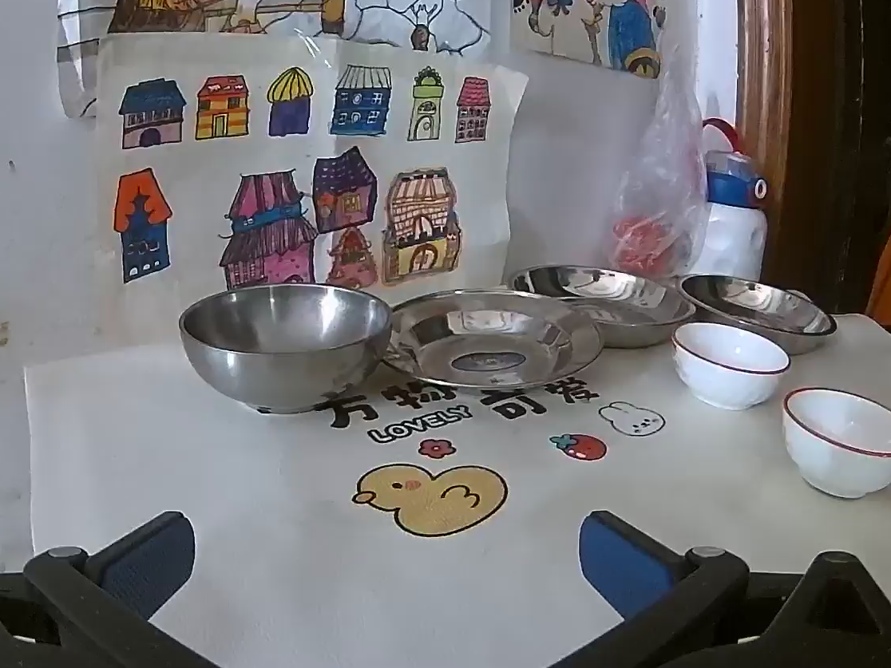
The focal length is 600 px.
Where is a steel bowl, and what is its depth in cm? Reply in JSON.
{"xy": [284, 361], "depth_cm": 30.0}
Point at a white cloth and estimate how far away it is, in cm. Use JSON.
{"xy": [306, 582], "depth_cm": 22.3}
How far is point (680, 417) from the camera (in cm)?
34.6
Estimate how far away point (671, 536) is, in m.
0.244
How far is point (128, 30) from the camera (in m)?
0.339
